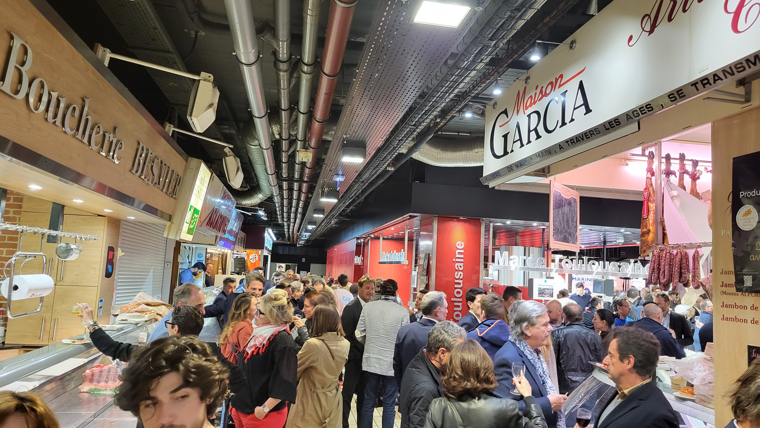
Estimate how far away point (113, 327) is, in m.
4.820
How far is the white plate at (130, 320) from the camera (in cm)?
534.8
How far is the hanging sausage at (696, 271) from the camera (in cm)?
444.5
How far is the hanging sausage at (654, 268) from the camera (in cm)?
439.8
